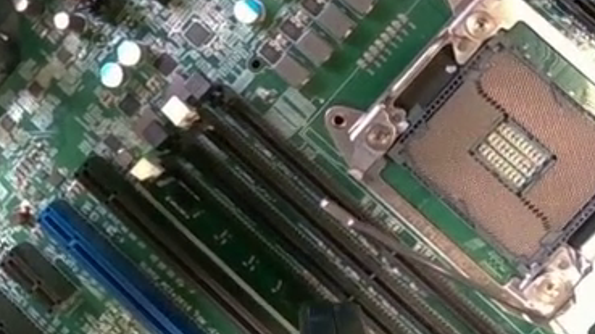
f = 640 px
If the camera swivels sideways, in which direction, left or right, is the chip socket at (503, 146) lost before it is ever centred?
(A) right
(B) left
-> B
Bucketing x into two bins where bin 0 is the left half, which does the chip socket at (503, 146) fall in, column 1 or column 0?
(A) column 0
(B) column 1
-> B
